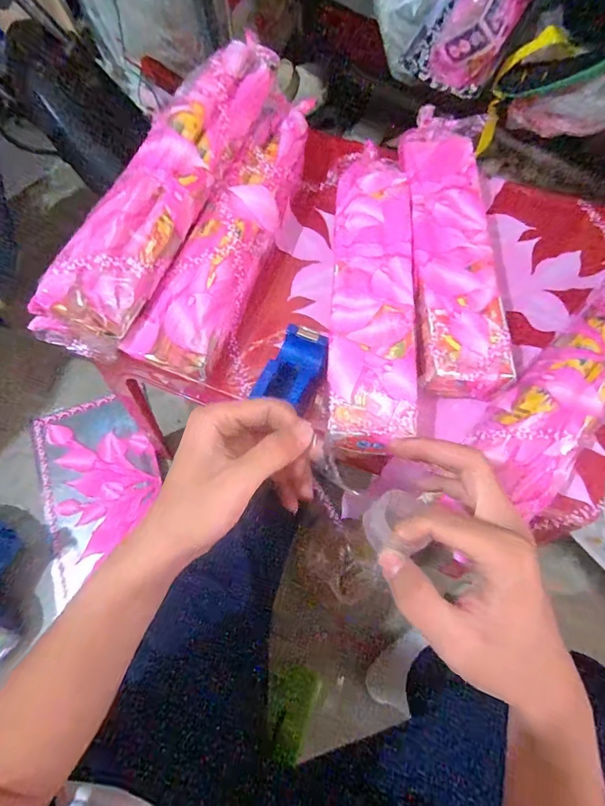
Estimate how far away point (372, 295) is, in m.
0.44
